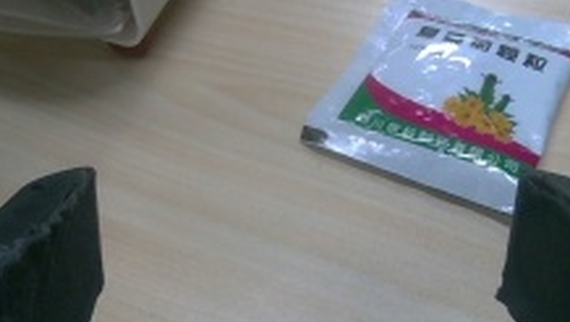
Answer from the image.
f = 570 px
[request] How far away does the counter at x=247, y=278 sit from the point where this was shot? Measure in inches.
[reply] 6.2 inches
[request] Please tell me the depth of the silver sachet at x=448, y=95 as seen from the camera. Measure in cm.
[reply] 18.3 centimeters
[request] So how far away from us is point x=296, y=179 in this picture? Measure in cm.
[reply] 17.5 centimeters
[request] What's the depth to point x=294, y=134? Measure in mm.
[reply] 186 millimeters
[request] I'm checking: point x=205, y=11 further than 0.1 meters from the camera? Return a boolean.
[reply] true
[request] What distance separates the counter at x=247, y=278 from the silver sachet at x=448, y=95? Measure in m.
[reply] 0.086 meters
